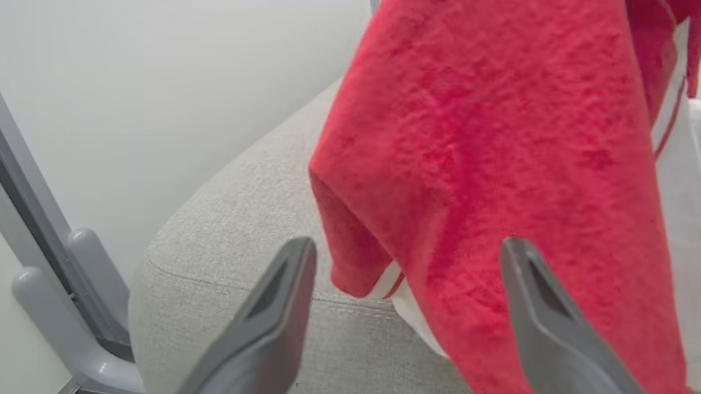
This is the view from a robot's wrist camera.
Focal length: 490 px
The image puts pixel [88, 155] at a depth of 66.8 cm.
Comparing pixel [182, 355] with pixel [485, 31], the nearer to the camera is pixel [485, 31].
The distance between the lens and pixel [222, 121] is 89.7 cm.
Along the camera's viewing axis, pixel [415, 62] is 16.2 cm out.
